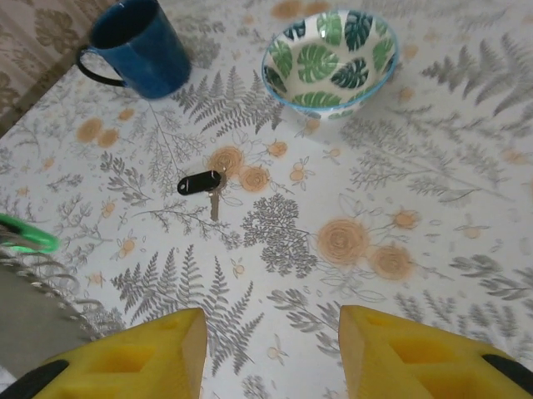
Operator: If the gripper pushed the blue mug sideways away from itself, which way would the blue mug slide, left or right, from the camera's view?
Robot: left
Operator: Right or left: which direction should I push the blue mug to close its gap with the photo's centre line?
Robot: right
